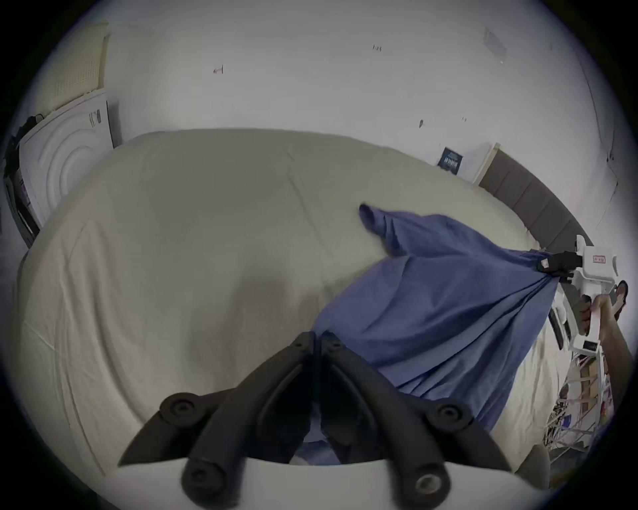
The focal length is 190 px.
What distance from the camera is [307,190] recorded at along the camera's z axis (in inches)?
12.63

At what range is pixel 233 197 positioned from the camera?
10.63 inches

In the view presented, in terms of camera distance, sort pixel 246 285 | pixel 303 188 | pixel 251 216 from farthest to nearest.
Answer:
pixel 303 188
pixel 251 216
pixel 246 285

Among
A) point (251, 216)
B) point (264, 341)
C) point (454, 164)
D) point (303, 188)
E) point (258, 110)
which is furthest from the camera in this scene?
point (454, 164)

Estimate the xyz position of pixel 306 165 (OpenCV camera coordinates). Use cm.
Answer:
(-3.0, -20.9, 40.1)

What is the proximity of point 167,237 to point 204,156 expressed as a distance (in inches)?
11.49

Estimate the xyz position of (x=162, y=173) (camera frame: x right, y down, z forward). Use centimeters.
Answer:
(-34.2, -18.0, 29.0)

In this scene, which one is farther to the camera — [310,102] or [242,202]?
[310,102]

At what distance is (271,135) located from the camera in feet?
1.89

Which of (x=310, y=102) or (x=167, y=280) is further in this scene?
(x=310, y=102)

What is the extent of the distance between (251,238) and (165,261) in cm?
11.0

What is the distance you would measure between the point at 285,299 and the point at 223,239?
10.9cm

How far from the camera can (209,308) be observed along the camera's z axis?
0.15m

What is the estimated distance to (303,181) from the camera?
0.34 metres

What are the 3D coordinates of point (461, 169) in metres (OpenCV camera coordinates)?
(0.912, -0.557, 0.901)

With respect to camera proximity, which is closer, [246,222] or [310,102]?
[246,222]

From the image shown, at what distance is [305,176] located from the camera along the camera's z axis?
1.176 ft

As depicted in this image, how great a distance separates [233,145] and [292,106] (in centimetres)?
40.0

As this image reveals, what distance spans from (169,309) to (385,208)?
365mm

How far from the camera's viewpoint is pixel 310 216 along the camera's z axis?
271 mm

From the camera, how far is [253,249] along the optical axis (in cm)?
21.0

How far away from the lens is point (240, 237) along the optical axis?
21.8 centimetres

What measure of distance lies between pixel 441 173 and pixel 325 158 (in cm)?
65.8
